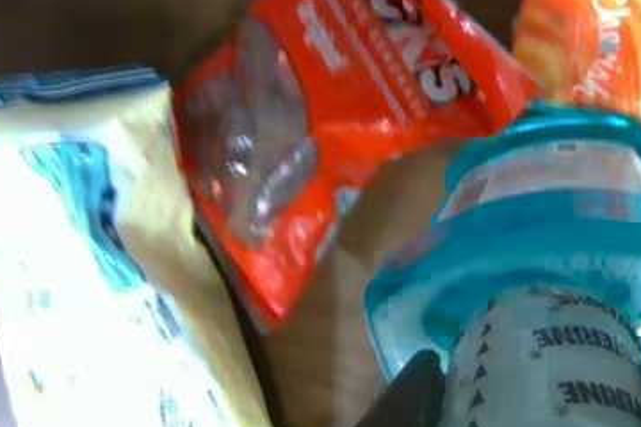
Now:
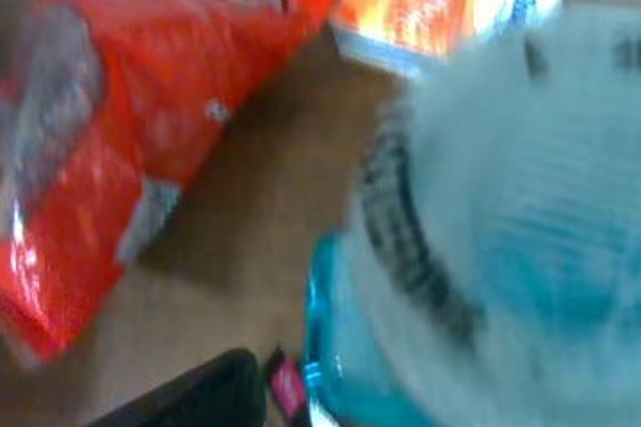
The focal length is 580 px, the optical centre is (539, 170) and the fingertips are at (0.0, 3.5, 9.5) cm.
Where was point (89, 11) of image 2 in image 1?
[304, 77]
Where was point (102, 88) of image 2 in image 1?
[316, 168]
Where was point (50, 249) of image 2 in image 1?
[281, 264]
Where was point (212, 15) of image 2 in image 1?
[409, 118]
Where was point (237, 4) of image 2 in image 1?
[431, 102]
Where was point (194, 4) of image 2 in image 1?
[396, 105]
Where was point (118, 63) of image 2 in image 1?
[328, 151]
